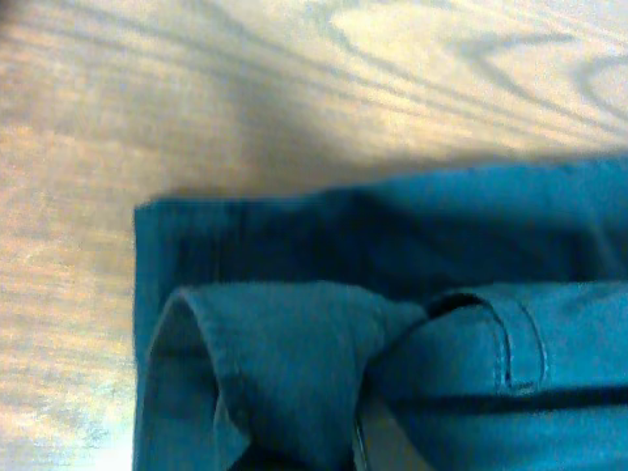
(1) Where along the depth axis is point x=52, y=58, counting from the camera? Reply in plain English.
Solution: Roughly 22.9 centimeters from the viewpoint.
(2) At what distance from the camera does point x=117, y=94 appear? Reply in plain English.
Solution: The camera is 23.1 centimeters from point x=117, y=94.
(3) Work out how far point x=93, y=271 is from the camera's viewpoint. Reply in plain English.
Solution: Looks like 20.6 centimeters.
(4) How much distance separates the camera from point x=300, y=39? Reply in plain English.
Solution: Close to 26.5 centimeters.
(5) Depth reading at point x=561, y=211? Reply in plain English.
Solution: That's 26.4 centimeters.
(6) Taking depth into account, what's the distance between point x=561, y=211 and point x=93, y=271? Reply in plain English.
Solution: It's about 27.1 centimeters.
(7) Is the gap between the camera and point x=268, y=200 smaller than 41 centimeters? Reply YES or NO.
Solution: YES
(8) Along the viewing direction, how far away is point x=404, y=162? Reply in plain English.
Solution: The depth is 25.8 centimeters.
